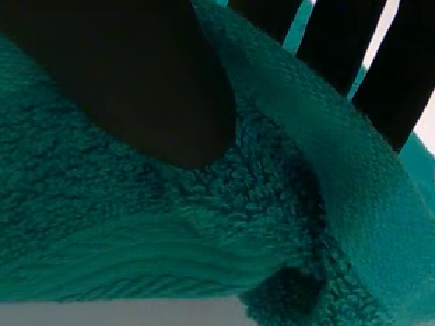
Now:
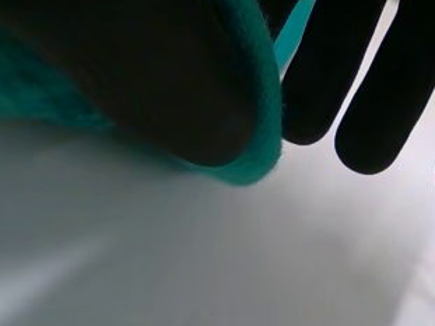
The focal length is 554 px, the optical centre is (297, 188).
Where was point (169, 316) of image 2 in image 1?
out of view
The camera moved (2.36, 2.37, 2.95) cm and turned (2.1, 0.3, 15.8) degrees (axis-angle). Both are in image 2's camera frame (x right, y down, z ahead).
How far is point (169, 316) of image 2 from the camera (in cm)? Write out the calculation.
Match in image 1: out of view, so can't triangulate
Depth: about 14.6 cm
